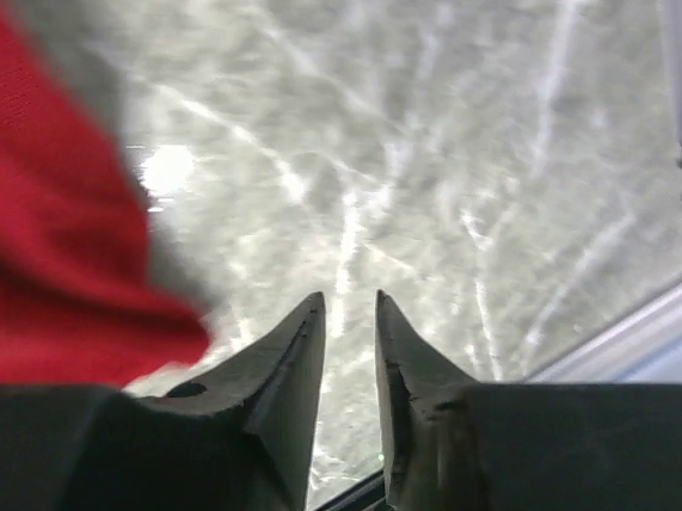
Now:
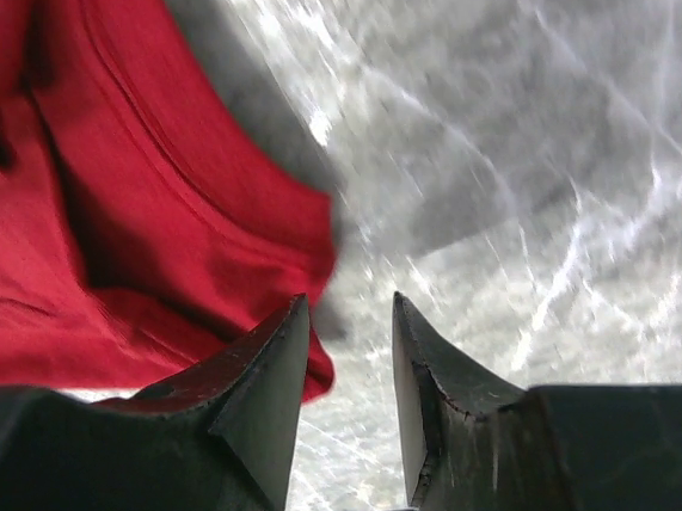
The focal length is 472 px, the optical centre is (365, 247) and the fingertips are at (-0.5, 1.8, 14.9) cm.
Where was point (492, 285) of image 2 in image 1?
[297, 260]
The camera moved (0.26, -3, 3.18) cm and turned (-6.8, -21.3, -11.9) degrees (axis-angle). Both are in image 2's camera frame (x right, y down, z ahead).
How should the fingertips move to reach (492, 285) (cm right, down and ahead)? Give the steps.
Same point in image 1: (297, 260)
Lens distortion: small
Corrected for the turn = (297, 260) rotated by (6.8, 21.3, 11.9) degrees = (479, 207)
Parallax in y = 207 - 285 = -78 px
Pixels from centre = 207 - 247 = -40 px
Depth = (focal length * move down - pixels from centre * move ahead) / parallax = (472 * (-3) - (-40) * 3.18) / (-78) = (-1416 - (-127.2)) / (-78) = -1288.8 / (-78) = 16.5 cm
Right of the camera = (x - centre x) * depth / focal length = (492 - 365) * 16.5 / 472 = 4.4 cm
Down from the camera = (y - centre y) * depth / focal length = (285 - 247) * 16.5 / 472 = 1.3 cm
From the fingertips = (right, down, depth) - fingertips = (4.4, 1.3, 16.5) - (-0.5, 1.8, 14.9) = (4.9, -0.5, 1.6) cm
Is that point where the fingertips would close? maybe
